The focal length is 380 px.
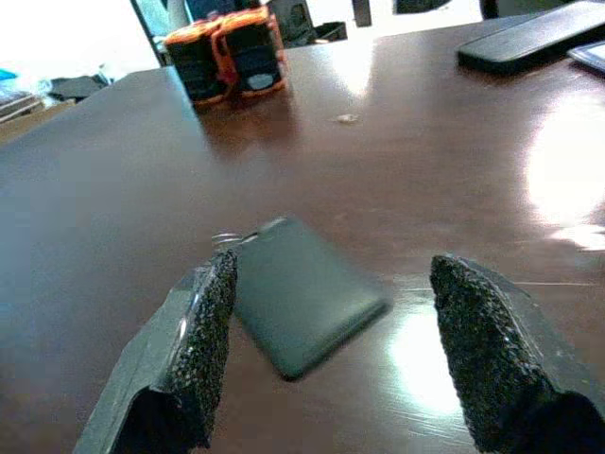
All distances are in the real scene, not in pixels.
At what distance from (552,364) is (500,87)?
0.348 m

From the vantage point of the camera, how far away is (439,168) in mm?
269

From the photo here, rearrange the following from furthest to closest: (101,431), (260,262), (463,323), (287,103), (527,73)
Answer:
(287,103), (527,73), (260,262), (463,323), (101,431)

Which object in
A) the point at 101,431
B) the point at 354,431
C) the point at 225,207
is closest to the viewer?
the point at 101,431

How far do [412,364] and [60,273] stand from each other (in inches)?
9.62

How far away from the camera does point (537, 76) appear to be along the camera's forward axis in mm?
349

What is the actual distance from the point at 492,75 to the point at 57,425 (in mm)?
430

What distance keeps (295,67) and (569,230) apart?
42.9cm

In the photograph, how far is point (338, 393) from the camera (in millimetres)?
157

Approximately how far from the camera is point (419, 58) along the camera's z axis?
45.5 centimetres

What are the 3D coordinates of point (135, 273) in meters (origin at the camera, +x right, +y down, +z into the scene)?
(-0.107, 0.034, 0.252)

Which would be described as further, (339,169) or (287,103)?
(287,103)

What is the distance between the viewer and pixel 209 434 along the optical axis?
3.11 inches

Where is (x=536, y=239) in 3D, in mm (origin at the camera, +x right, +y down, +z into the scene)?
(123, 10, 198)

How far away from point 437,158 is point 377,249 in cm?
10.4

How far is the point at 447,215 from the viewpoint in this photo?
229mm

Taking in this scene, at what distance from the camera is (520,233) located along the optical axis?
204 mm

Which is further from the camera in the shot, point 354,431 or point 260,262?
point 260,262

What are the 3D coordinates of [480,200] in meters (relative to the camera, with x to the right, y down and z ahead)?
(0.110, -0.012, 0.232)

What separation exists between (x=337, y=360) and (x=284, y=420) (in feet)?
0.109

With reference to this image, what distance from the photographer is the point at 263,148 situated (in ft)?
1.199

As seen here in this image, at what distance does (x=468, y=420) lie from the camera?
0.286 ft

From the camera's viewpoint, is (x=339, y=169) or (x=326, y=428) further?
(x=339, y=169)
